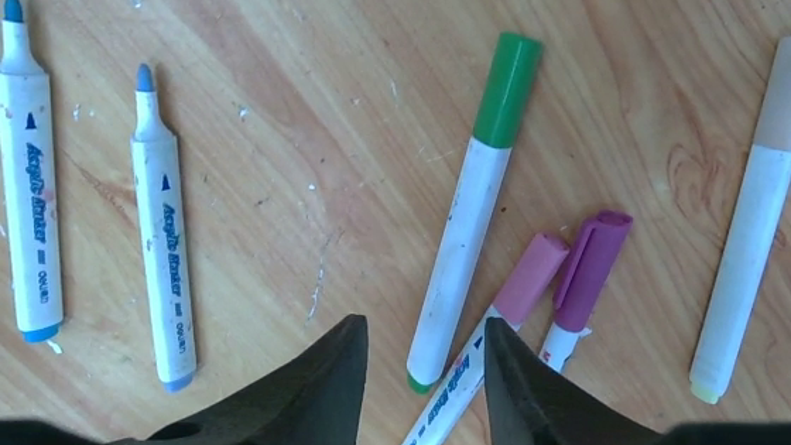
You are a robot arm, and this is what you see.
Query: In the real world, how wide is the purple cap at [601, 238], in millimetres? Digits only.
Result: 14
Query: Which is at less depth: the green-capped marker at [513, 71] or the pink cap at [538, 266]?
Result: green-capped marker
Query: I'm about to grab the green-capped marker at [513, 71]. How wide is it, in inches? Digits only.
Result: 0.5
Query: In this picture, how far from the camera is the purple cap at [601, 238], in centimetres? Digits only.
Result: 16.9
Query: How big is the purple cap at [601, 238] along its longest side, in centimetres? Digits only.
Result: 4.1
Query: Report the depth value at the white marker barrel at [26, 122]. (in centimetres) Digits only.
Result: 15.7
